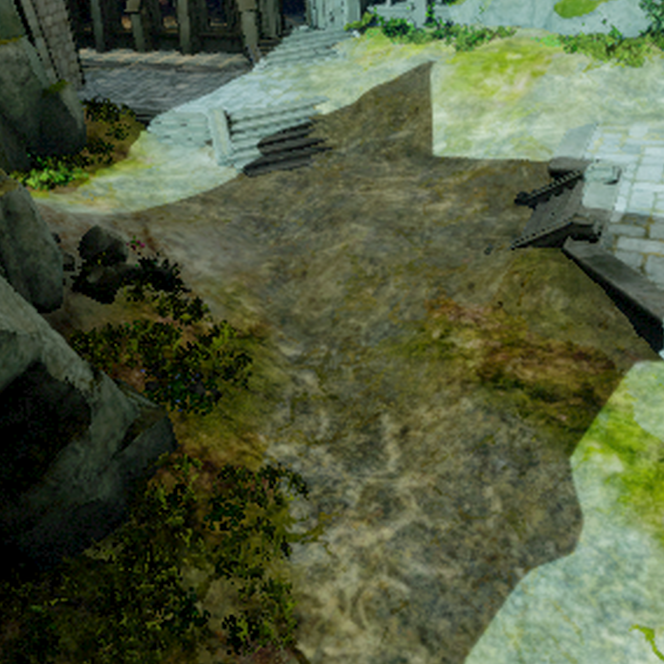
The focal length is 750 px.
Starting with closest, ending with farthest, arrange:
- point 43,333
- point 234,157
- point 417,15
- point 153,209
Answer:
point 43,333 → point 153,209 → point 234,157 → point 417,15

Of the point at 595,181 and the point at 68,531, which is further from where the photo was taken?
the point at 595,181

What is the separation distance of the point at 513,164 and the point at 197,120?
35.3 ft

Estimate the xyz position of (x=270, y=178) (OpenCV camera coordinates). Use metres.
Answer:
(-1.99, -4.87, 22.86)

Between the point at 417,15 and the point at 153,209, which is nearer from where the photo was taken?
the point at 153,209

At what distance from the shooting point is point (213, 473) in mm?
13121

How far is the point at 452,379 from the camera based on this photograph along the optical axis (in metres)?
14.9

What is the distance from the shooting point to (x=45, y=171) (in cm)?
2009

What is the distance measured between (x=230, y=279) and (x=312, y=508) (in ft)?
23.7

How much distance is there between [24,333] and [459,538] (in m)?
7.19

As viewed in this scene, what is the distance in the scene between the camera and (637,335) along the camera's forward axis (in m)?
15.1

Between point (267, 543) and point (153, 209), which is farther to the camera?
point (153, 209)

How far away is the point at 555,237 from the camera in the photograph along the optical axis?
16821 millimetres

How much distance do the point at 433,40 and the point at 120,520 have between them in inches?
899

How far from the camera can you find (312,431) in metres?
14.6

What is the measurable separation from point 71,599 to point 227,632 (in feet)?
7.87

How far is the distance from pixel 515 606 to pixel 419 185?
12911 mm

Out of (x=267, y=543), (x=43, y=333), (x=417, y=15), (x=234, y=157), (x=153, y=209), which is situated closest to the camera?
(x=43, y=333)

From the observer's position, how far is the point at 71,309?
15.2 m

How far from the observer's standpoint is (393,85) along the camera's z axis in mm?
24997

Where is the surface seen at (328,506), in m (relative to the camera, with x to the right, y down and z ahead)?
(-0.14, 2.69, 12.92)

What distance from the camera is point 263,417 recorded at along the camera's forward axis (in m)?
14.6

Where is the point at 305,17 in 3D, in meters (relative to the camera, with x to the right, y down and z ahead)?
(-1.20, -13.88, 31.05)
